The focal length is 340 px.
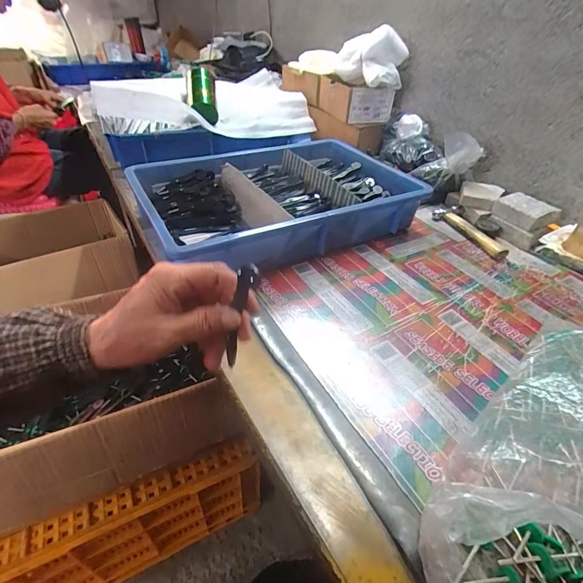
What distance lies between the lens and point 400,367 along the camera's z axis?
1.232 feet

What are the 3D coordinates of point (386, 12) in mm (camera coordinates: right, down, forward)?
(203, -596, 735)

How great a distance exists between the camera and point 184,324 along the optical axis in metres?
0.25

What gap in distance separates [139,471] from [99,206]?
817 millimetres

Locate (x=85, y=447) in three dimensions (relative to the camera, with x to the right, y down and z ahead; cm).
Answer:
(-28.0, 21.2, 46.7)

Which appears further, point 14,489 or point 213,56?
point 213,56

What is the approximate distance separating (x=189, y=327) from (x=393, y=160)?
643mm

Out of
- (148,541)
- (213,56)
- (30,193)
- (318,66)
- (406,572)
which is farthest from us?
(213,56)

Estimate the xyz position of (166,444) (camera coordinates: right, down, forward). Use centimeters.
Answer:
(-19.1, 23.4, 52.4)

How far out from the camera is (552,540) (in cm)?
24.7

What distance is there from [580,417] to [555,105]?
540mm

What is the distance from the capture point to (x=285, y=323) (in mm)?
420

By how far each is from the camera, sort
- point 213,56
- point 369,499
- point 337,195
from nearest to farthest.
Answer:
1. point 369,499
2. point 337,195
3. point 213,56

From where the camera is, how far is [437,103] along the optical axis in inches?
28.65

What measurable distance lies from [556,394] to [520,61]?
582 millimetres

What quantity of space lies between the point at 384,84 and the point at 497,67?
0.20 m

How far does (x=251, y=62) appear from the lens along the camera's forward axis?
3.783 feet

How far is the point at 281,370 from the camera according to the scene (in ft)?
1.20

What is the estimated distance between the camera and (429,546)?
0.24 m

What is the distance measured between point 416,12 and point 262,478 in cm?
114.2

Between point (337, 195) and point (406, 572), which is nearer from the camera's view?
point (406, 572)

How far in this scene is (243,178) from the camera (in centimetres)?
60.6

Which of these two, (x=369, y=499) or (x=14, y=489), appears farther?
(x=14, y=489)
